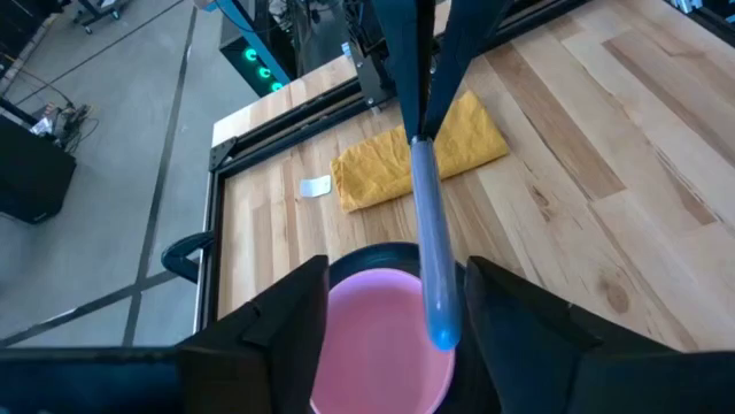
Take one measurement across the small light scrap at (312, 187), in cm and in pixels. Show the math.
Physical size ~ 5.2 cm
Opposite edges: (300, 190), (331, 184)
Apparent size = sqrt((331 - 300)**2 + (190 - 184)**2) = 32 px
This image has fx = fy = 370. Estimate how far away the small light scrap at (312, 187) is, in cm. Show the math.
Distance from the camera = focal length * physical size / apparent size = 370 * 5.2 / 32 = 60.1 cm
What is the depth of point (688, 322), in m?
0.314
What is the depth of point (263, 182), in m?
0.636
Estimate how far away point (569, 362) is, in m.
0.061
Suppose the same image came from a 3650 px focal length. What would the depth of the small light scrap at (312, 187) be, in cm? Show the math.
Distance from the camera = focal length * physical size / apparent size = 3650 * 5.2 / 32 = 593.1 cm
